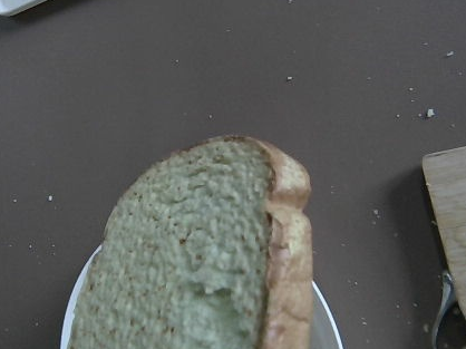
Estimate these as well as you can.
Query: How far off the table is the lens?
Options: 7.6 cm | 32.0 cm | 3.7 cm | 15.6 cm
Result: 32.0 cm
